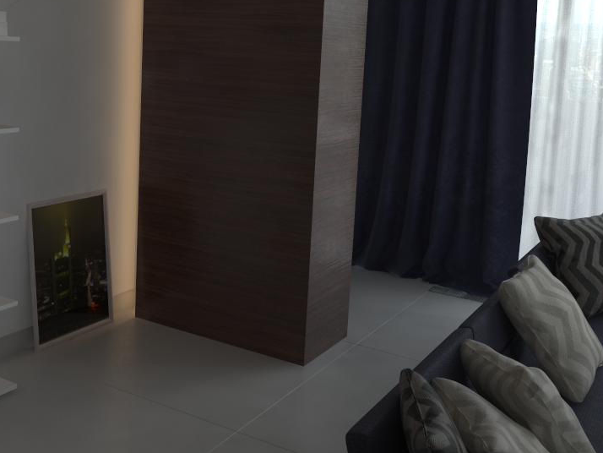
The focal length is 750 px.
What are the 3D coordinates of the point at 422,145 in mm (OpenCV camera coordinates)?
(780, -518, 4768)

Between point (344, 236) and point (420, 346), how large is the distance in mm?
695

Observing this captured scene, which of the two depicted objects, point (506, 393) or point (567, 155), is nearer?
point (506, 393)

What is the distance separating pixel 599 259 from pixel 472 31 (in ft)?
5.63

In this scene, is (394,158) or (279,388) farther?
(394,158)

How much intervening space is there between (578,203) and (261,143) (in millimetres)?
2100

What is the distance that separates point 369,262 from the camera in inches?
201

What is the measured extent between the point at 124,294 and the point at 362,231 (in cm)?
175

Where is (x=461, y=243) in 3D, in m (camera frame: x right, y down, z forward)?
(1.03, 0.11, 4.82)

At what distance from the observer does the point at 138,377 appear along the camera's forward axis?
3.39m

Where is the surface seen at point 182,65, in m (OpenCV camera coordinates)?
(-0.59, -0.80, 3.64)

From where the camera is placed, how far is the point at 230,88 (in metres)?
3.52

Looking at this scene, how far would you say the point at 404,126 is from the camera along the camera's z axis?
4.87 metres

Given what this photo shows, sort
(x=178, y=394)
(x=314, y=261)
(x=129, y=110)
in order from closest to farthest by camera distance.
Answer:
(x=178, y=394) → (x=314, y=261) → (x=129, y=110)

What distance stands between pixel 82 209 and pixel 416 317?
1.93m

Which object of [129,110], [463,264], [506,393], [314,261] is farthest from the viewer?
[463,264]

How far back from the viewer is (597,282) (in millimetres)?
3442

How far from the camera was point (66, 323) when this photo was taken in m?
3.74

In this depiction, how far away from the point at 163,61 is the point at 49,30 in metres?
0.57

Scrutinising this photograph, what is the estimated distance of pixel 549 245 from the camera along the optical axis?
3521mm

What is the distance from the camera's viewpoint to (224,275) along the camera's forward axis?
3.74 metres

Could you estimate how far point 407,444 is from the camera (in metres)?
1.79

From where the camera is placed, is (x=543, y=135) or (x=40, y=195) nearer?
(x=40, y=195)
